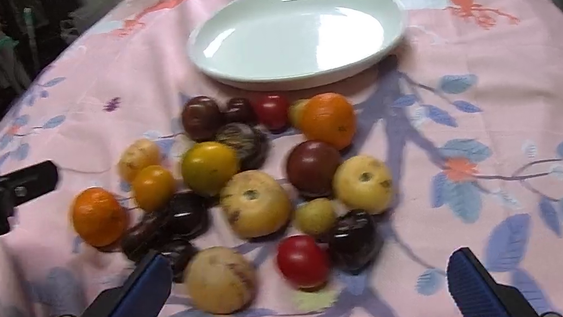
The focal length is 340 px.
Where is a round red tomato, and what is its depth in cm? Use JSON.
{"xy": [301, 259], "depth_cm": 18.0}
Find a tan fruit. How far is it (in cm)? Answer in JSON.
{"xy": [361, 181], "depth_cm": 20.3}
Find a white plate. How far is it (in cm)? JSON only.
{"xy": [316, 33], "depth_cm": 38.7}
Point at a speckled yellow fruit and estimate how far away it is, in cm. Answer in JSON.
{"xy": [219, 277], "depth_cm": 17.0}
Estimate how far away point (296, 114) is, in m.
0.274
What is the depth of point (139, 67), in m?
0.418
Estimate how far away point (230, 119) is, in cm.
28.6
